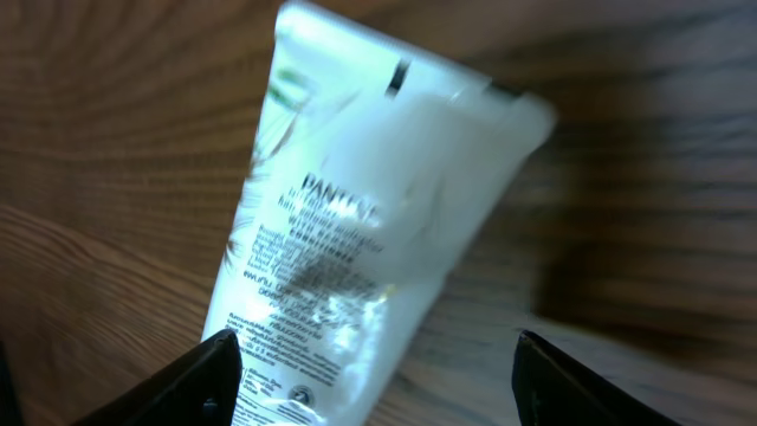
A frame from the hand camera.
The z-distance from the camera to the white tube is 9.6 centimetres.
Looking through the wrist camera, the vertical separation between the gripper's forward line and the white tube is 4.4 centimetres up.
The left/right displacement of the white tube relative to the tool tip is 0.4 centimetres to the right.
